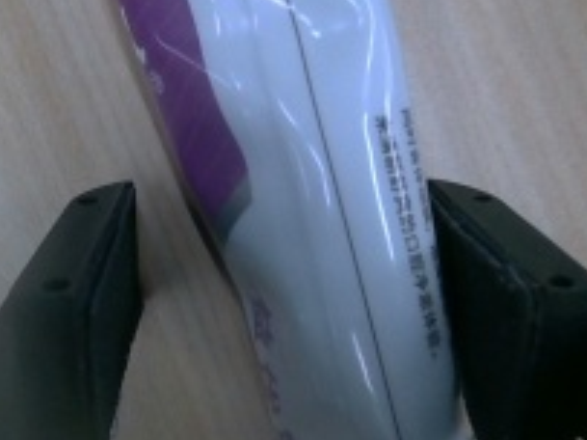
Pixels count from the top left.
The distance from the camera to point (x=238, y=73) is 74mm.
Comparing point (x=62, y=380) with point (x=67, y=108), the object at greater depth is point (x=67, y=108).
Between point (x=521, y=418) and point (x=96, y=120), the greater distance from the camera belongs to point (x=96, y=120).
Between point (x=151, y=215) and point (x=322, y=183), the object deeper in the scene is point (x=151, y=215).
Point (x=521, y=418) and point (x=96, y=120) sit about 76mm from each other.
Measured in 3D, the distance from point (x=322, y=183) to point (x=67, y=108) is 51mm.
